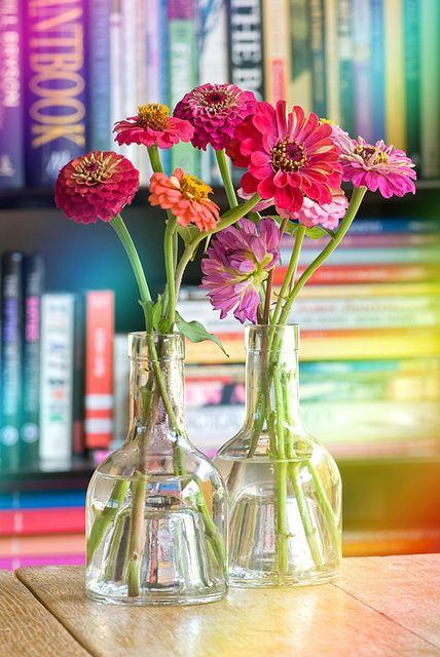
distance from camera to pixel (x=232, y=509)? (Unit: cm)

110.2 cm.

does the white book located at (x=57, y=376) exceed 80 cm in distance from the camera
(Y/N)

Y.

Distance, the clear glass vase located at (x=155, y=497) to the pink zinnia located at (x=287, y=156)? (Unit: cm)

20.6 cm.

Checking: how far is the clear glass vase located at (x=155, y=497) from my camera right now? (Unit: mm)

1047 mm.

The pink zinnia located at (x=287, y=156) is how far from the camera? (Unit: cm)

105.4 cm.

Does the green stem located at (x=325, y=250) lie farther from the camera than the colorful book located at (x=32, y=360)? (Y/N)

N.

